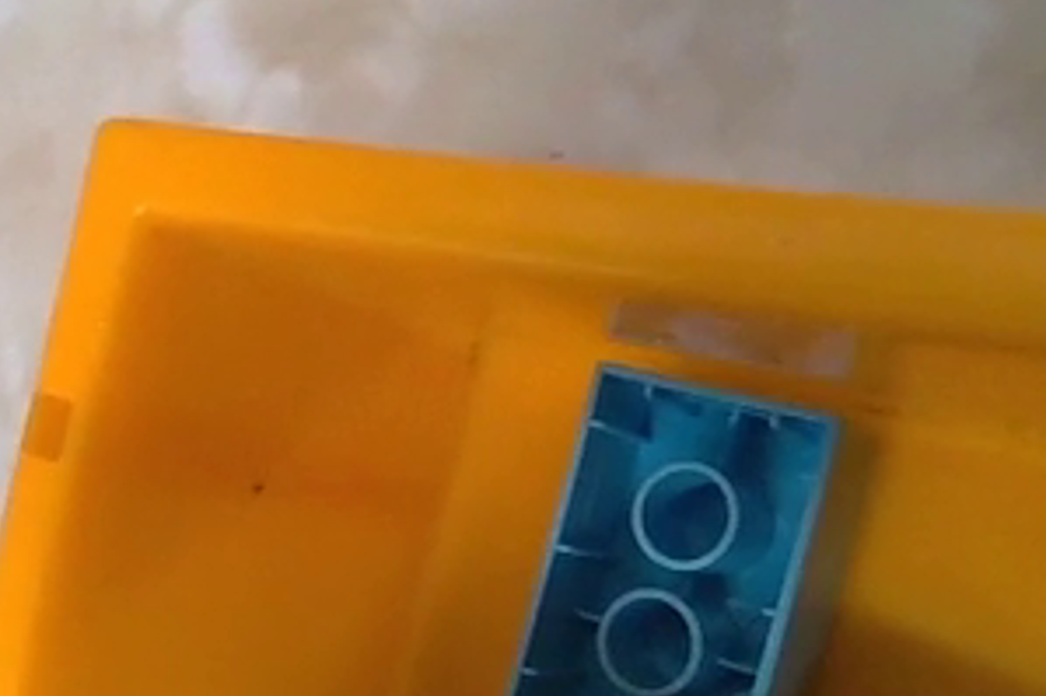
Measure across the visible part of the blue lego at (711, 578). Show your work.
Physical size: about 3.3 cm
Edges: (554, 539), (826, 607)
Apparent size = sqrt((826 - 554)^2 + (607 - 539)^2) = 280 px
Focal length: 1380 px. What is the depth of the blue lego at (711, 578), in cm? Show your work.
Distance = focal length * physical size / apparent size = 1380 * 3.3 / 280 = 16.3 cm
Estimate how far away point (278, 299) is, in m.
0.165
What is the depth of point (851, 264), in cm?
10.8
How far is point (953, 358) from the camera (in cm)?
11.7
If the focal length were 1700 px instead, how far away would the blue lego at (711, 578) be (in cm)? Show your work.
Distance = focal length * physical size / apparent size = 1700 * 3.3 / 280 = 20.0 cm
